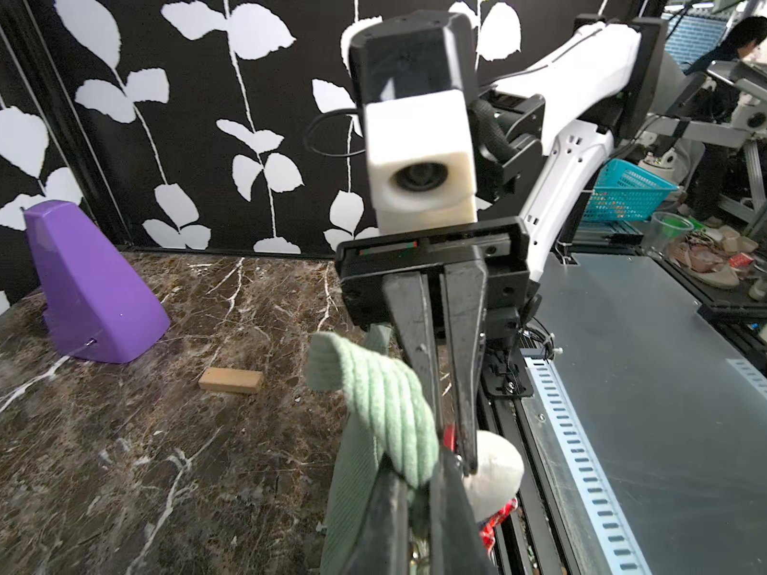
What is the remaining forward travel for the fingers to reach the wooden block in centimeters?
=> 26.9 centimeters
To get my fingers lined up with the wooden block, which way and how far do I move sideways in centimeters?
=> left 26.6 centimeters
